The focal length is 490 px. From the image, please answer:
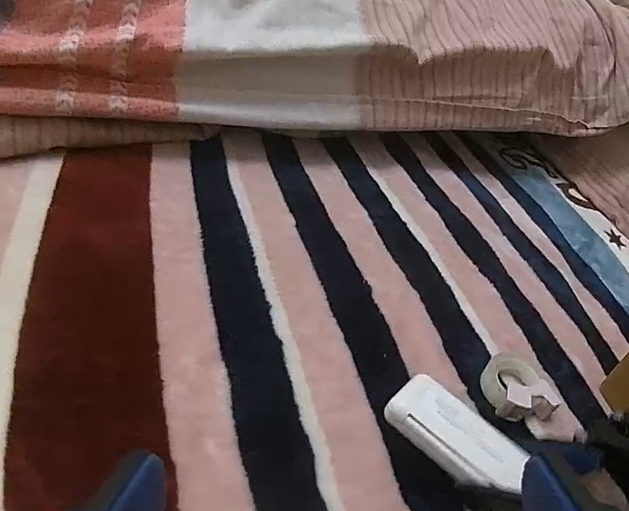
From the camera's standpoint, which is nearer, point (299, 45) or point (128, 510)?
point (128, 510)

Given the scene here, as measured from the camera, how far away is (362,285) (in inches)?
12.63

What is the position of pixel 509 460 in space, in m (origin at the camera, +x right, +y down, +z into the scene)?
(0.096, 0.099, 0.211)

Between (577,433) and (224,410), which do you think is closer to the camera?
(224,410)

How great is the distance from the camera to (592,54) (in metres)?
0.505

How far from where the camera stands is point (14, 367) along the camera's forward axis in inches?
7.89

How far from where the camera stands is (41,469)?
0.545 ft

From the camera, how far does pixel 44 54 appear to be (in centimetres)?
31.1

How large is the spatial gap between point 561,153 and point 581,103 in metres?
0.099

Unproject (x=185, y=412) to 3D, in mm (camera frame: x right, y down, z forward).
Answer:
(-60, 71, 211)

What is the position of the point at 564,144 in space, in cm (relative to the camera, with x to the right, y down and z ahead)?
(34.4, -16.5, 61.0)

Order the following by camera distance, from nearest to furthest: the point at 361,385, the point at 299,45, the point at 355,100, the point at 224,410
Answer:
1. the point at 224,410
2. the point at 361,385
3. the point at 299,45
4. the point at 355,100

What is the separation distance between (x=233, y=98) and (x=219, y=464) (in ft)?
0.995

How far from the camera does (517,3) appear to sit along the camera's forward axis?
487 mm

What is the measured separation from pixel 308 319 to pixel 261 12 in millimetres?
276

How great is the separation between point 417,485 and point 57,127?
35.7 cm

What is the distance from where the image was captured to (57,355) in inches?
8.44

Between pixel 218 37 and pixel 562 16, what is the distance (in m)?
0.412

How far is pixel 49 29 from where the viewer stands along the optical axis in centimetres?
31.9

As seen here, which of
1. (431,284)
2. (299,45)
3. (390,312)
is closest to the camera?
(390,312)

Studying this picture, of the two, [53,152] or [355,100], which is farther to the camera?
[355,100]

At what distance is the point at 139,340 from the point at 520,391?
0.706ft

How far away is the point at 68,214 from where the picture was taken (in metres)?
0.301
